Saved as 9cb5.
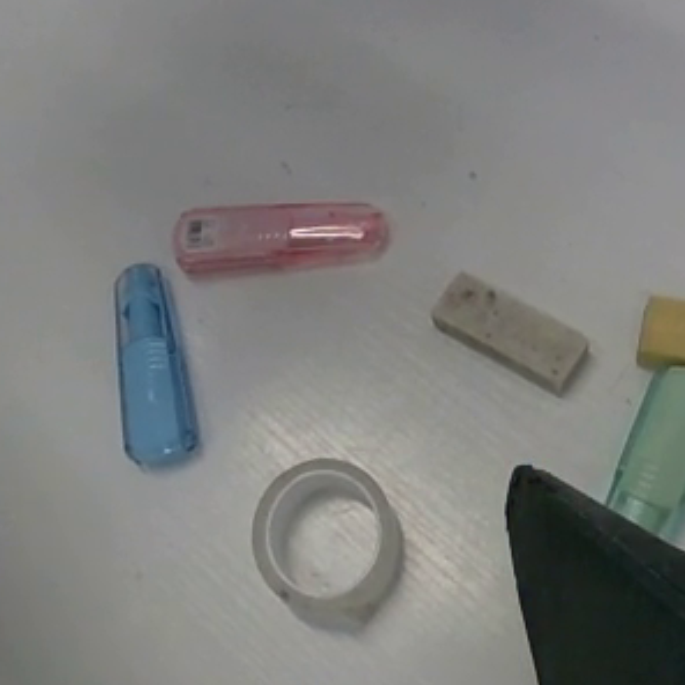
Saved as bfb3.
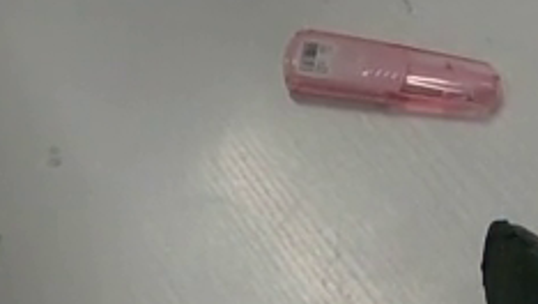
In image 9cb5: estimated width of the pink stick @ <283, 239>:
25 mm
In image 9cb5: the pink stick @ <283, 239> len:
86 mm
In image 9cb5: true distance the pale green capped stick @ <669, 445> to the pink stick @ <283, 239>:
160 mm
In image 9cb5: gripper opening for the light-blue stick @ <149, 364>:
26 mm
